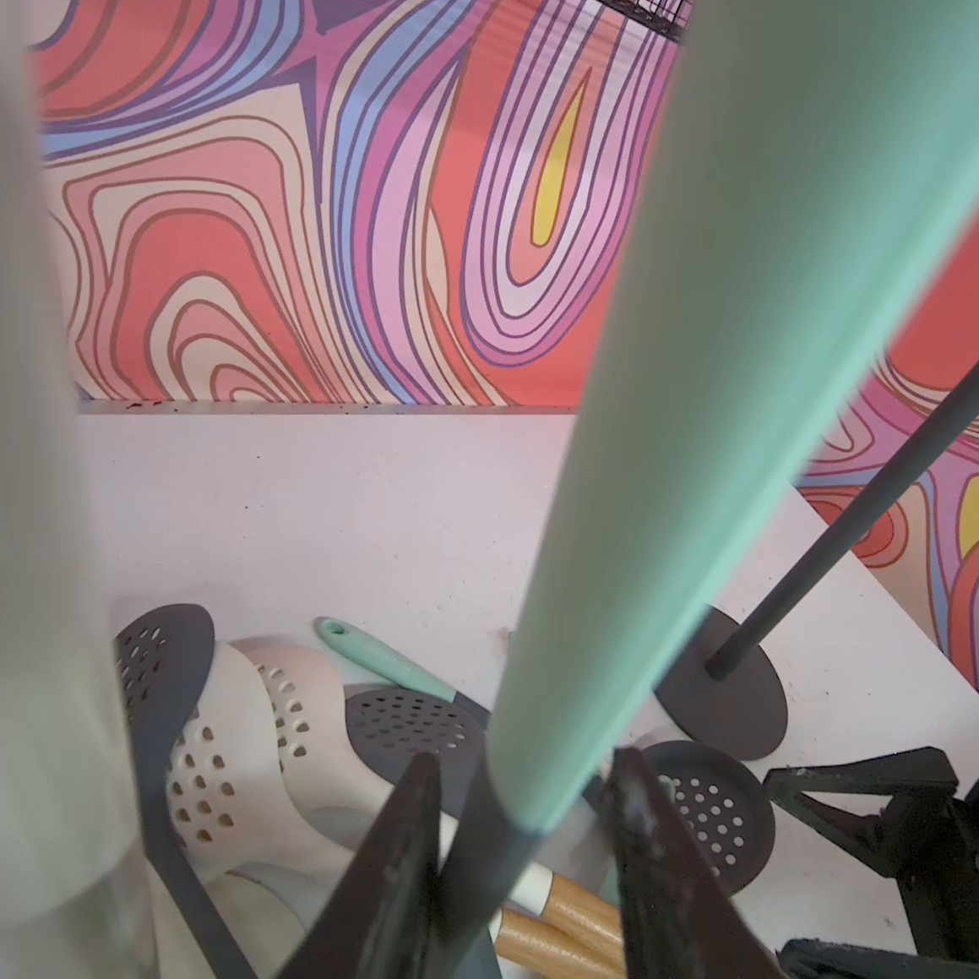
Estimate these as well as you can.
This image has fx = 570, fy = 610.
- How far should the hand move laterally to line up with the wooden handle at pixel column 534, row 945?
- Right: 0.5cm
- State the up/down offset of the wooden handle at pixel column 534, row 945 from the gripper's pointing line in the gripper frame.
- Down: 22.6cm
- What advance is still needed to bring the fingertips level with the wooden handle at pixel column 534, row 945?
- ~8.2cm
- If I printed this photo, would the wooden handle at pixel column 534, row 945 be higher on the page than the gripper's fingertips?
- No
